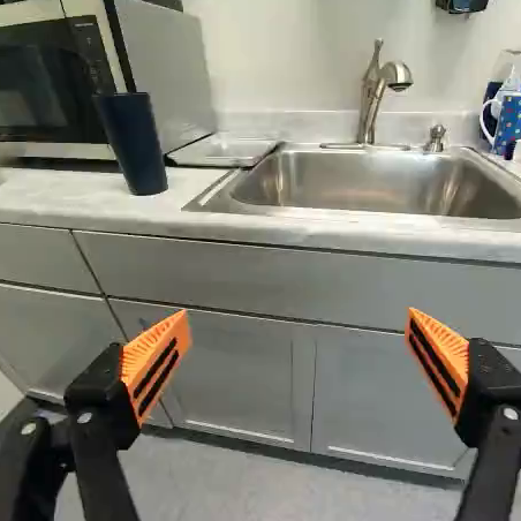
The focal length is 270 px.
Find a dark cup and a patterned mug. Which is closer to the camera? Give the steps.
Dark cup: pixel (133, 143), depth ≈ 46.5 cm
Patterned mug: pixel (518, 119), depth ≈ 65.3 cm
Compare the depths: 46.5 < 65.3
Closer to the camera: dark cup
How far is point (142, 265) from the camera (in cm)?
50.1
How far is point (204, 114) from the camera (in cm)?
82.1
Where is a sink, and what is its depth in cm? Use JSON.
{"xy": [377, 188], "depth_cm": 81.2}
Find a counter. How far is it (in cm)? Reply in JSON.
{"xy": [44, 202], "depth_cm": 49.9}
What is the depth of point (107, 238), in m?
0.477
